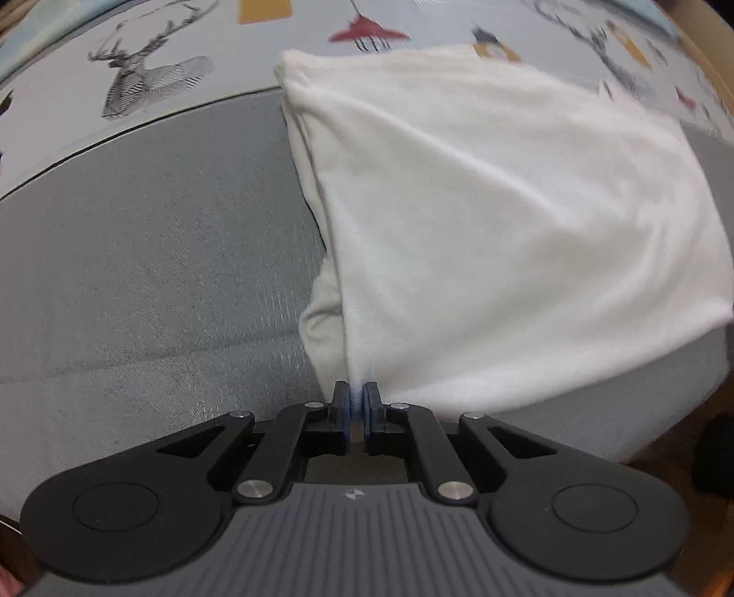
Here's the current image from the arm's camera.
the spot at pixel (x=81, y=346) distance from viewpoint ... 18.5 centimetres
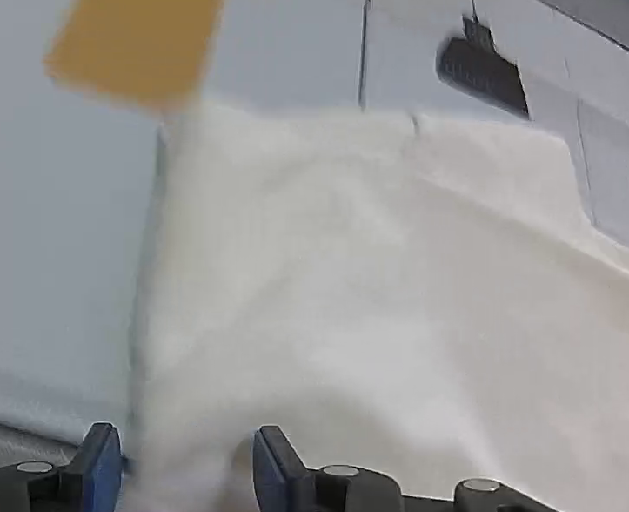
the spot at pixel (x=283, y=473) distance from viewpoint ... 11.5 centimetres
